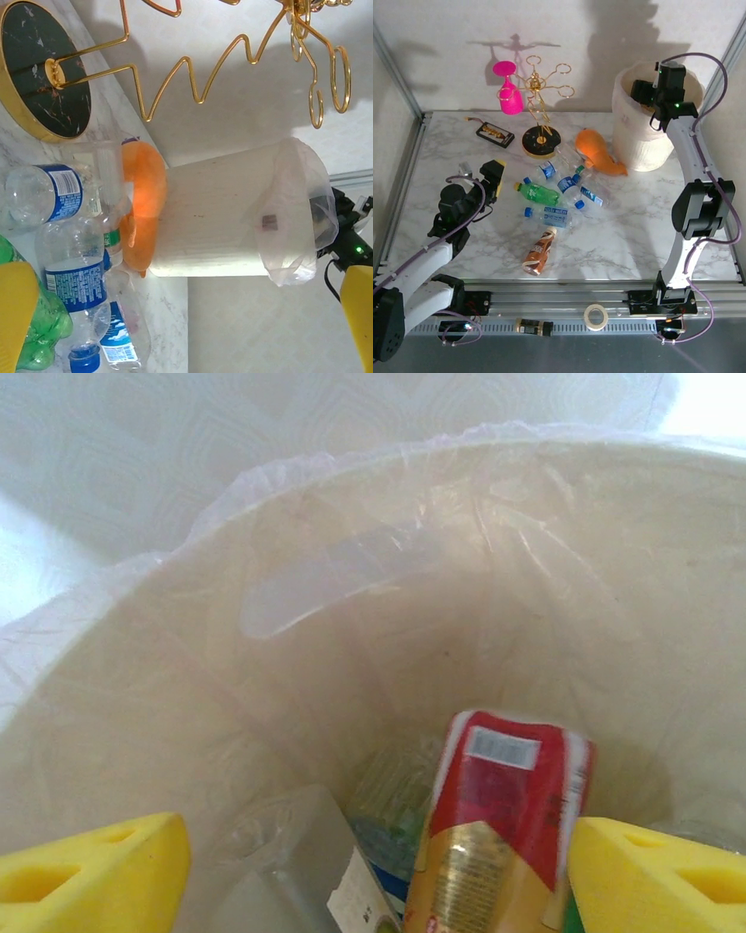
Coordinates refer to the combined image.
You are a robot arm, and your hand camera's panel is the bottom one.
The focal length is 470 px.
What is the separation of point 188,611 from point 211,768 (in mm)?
66

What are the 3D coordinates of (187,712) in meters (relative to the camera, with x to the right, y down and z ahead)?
(-0.064, 0.021, 0.161)

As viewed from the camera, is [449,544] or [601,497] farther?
[449,544]

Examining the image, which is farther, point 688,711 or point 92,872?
point 688,711

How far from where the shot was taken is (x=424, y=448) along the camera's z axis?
0.160m

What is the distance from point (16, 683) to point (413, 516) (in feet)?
0.434

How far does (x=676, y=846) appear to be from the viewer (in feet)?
0.246

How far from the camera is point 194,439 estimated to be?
0.229 metres

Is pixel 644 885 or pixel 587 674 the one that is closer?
pixel 644 885

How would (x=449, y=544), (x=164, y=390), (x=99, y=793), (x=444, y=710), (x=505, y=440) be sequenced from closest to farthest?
1. (x=99, y=793)
2. (x=505, y=440)
3. (x=449, y=544)
4. (x=164, y=390)
5. (x=444, y=710)

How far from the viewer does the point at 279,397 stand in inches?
8.57

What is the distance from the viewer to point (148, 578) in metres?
0.136

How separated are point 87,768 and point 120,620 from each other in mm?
43

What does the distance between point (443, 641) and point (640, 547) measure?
0.290 feet

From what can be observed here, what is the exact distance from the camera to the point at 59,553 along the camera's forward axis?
0.276 m

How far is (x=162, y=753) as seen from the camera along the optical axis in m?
0.157

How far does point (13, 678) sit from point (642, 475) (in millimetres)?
191

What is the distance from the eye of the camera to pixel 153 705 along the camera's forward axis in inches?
5.82

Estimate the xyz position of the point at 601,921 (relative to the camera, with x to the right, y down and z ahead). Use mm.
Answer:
(40, 47, 81)

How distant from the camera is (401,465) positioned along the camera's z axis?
6.31 inches

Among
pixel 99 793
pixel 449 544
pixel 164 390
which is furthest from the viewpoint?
pixel 164 390

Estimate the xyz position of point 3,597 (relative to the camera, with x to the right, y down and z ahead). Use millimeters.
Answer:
(-236, -35, 299)

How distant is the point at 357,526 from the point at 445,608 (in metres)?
0.059
